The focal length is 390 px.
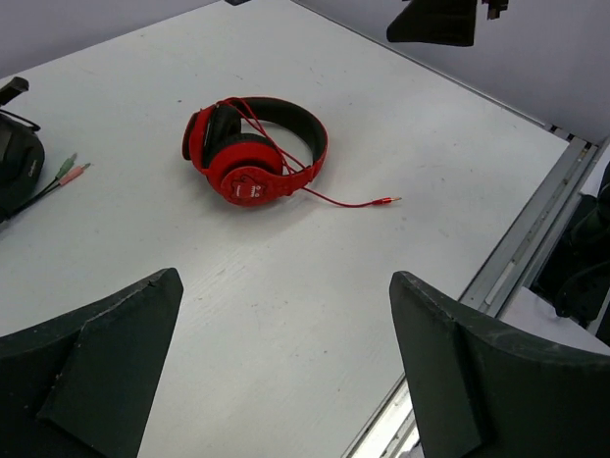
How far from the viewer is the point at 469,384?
81 millimetres

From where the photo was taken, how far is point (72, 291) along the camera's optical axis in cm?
39.0

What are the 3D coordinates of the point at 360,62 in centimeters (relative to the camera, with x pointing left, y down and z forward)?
(-10.0, -30.1, 70.0)

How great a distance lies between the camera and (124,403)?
0.102 m

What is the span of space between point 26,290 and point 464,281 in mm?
474

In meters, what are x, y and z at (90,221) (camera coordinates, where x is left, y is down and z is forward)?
(0.251, -0.009, 0.443)

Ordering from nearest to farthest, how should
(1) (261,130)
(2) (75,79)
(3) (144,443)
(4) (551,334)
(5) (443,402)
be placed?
1. (5) (443,402)
2. (3) (144,443)
3. (4) (551,334)
4. (1) (261,130)
5. (2) (75,79)

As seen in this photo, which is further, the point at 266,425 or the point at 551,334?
the point at 551,334

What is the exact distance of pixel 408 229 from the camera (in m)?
0.483

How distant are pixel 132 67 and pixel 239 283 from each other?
442 millimetres

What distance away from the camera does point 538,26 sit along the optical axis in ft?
2.043

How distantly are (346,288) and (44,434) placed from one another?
1.204ft

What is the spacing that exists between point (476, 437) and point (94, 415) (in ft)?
0.279

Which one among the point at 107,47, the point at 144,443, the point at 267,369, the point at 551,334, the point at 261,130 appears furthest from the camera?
the point at 107,47

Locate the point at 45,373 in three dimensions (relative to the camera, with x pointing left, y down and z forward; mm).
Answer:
(49, 27, 71)

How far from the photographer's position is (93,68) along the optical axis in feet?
2.016

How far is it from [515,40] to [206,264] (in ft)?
2.057

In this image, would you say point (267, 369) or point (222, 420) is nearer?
point (222, 420)

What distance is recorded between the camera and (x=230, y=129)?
455 mm

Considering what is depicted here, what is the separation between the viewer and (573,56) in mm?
615

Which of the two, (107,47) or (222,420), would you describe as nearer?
(222,420)

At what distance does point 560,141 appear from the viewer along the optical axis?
0.620 m

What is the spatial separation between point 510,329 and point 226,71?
65.2 cm
